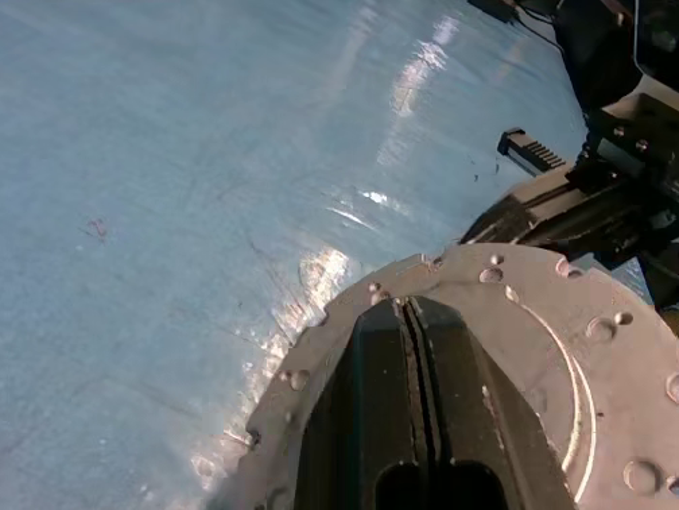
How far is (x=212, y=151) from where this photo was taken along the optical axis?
0.261m

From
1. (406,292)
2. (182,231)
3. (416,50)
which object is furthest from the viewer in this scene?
(416,50)

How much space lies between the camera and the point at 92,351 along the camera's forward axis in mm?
161

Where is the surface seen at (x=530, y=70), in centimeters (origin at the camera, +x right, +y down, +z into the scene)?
(22.5, -21.6, 61.4)

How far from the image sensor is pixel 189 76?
1.005 ft

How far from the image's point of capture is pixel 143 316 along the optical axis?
0.176m

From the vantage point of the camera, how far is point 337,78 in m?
0.379

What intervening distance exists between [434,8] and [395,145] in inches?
15.59

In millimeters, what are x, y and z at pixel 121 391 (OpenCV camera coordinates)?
(-63, 40, 155)

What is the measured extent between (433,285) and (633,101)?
0.139 meters

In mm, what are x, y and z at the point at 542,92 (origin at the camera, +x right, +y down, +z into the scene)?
(219, -175, 564)

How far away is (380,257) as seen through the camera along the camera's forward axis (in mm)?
248

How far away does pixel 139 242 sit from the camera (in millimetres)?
199

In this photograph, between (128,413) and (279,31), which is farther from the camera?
(279,31)

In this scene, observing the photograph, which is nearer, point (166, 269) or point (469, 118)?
point (166, 269)

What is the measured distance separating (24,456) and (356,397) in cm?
10.9

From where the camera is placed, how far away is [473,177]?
34.7cm

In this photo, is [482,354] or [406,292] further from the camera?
[406,292]

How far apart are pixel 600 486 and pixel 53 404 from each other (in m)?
0.135

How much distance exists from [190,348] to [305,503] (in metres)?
0.117

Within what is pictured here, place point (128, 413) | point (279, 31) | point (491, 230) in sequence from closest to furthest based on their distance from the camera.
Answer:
1. point (128, 413)
2. point (491, 230)
3. point (279, 31)

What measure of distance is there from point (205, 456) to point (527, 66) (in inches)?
23.93

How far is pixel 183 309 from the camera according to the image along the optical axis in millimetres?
183
